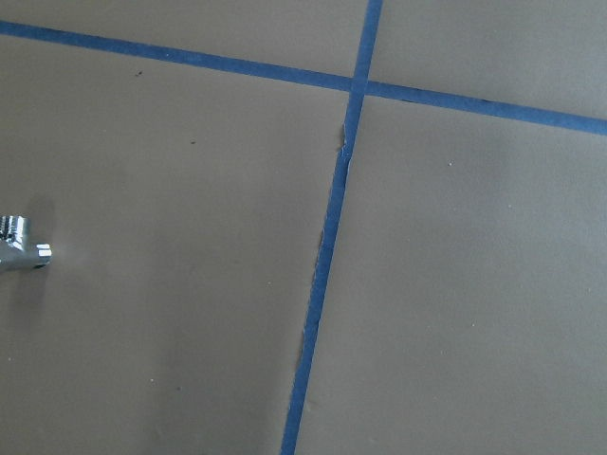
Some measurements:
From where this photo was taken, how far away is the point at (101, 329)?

The camera sees the point at (101, 329) at a depth of 32.9 cm.

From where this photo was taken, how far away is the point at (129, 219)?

The camera sees the point at (129, 219) at a depth of 32.9 cm.

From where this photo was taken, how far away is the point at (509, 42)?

The camera sees the point at (509, 42) at a depth of 31.5 cm.

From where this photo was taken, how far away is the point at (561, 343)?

The camera sees the point at (561, 343) at a depth of 31.1 cm.

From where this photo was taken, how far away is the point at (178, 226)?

The camera sees the point at (178, 226) at a depth of 32.7 cm.

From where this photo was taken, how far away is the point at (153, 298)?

The camera sees the point at (153, 298) at a depth of 32.7 cm.

